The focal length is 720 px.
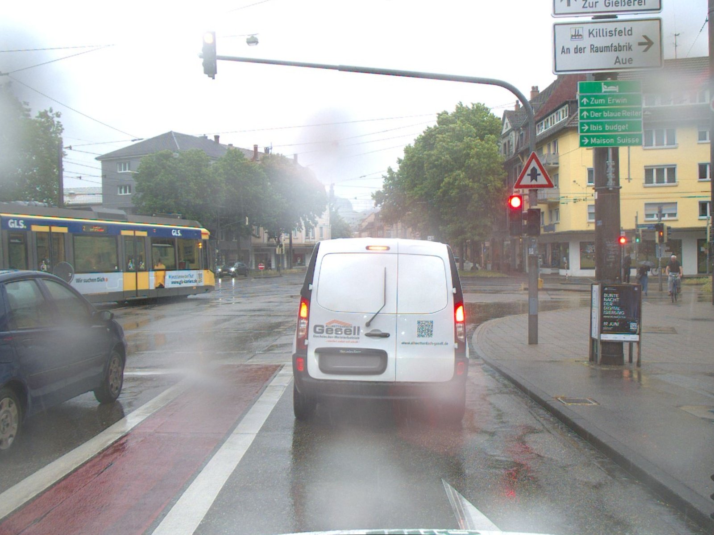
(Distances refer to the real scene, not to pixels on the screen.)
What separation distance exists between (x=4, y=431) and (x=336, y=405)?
9.10 feet

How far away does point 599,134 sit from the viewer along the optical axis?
11.4m

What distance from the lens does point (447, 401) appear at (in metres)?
6.98

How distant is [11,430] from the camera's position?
19.0 ft

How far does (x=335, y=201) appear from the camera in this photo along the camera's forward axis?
6889mm

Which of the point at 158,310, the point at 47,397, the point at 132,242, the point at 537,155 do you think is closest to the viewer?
the point at 47,397

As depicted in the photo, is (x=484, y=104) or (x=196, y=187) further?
(x=196, y=187)

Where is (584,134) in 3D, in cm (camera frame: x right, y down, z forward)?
(363, -202, 1137)

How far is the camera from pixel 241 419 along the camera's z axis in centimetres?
695

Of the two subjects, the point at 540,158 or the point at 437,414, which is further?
the point at 540,158

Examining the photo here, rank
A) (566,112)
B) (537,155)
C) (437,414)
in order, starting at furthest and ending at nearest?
1. (537,155)
2. (566,112)
3. (437,414)

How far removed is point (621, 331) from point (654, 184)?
2306mm

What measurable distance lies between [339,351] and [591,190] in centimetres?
648

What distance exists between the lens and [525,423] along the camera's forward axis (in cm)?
671

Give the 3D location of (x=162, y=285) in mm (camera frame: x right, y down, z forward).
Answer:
(-7620, 680, 28627)

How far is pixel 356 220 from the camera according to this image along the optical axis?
6920mm

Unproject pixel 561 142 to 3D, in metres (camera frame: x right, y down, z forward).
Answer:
(3.35, -1.95, 11.67)

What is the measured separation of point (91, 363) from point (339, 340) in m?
2.64

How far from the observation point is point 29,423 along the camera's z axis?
5.82m

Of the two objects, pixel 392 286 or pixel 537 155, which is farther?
pixel 537 155

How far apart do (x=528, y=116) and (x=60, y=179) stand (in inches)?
2859

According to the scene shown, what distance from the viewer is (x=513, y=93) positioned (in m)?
11.8

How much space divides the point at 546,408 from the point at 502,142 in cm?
549
